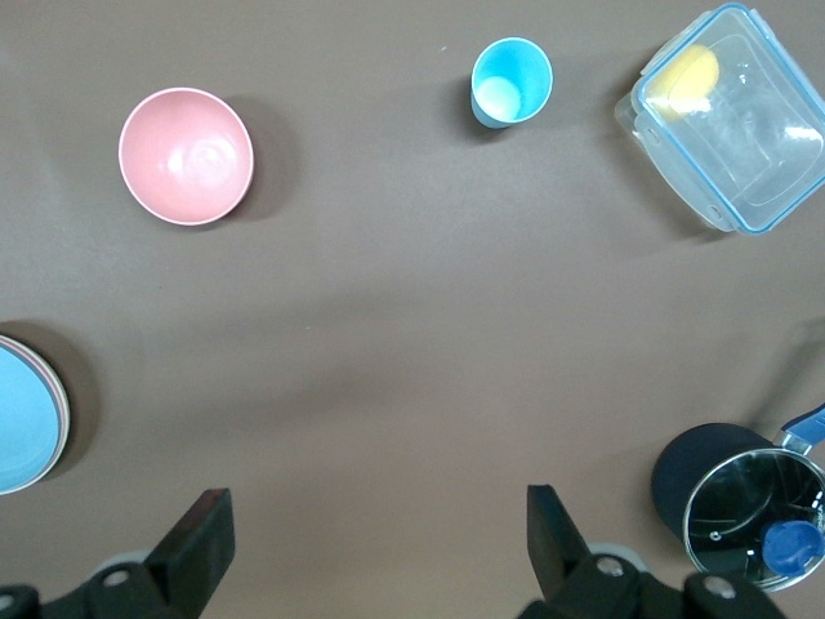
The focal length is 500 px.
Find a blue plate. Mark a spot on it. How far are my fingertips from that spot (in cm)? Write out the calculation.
Where the fingertips would meet: pixel (382, 493), depth ≈ 16.4 cm
Blue plate: pixel (19, 415), depth ≈ 58.1 cm
Forward = object depth - fingertip depth = 58.1 - 16.4 = 41.7 cm
Right of the fingertips ≈ -45.5 cm
Down from the fingertips ≈ 6.3 cm
Distance = sqrt(forward^2 + right^2 + down^2) = sqrt(41.7^2 + (-45.5)^2 + 6.3^2) = 62.0 cm
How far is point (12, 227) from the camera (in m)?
0.564
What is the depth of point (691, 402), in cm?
60.8
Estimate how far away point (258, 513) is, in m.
0.623
